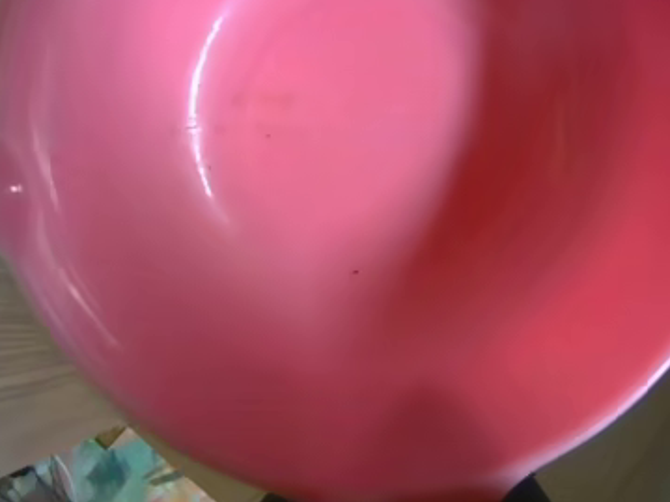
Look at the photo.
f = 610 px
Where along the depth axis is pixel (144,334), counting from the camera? Roughly 3.2 in from the viewpoint.
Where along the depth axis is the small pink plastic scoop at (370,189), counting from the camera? Roughly 3.5 in from the viewpoint.
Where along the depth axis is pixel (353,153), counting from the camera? Roughly 3.5 in from the viewpoint.
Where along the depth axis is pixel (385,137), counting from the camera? Roughly 3.5 in from the viewpoint.
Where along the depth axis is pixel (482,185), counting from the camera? Roughly 3.5 in from the viewpoint.
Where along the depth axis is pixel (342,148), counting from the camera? Roughly 3.5 in from the viewpoint.
